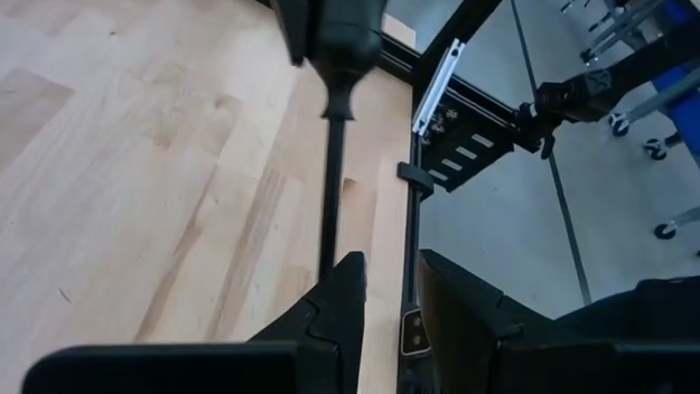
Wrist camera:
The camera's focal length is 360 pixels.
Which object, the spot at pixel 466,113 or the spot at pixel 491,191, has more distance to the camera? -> The spot at pixel 491,191
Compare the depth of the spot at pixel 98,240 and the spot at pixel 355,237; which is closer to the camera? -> The spot at pixel 98,240
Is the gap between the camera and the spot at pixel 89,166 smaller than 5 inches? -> No
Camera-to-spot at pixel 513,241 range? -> 76.8 inches
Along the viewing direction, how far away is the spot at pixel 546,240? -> 82.3 inches
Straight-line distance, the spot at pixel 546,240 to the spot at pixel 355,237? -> 80.4 inches
